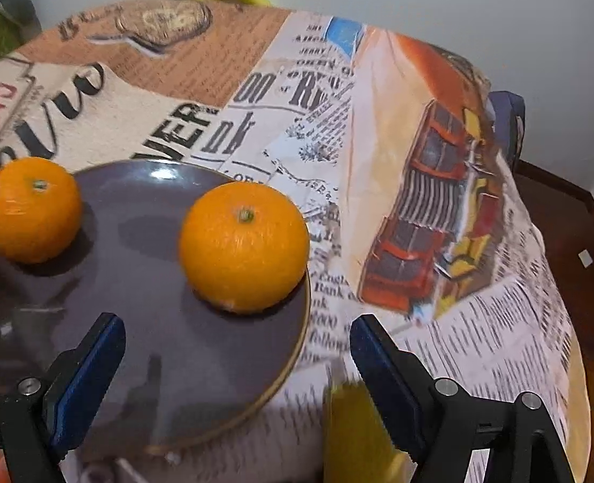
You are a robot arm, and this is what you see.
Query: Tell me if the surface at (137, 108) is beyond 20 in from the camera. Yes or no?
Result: No
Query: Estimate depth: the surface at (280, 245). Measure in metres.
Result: 0.154
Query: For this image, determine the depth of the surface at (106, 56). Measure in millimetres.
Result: 278
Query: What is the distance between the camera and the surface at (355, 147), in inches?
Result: 10.4
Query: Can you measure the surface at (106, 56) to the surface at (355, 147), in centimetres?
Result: 28.4
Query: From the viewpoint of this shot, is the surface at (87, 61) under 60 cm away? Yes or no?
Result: Yes
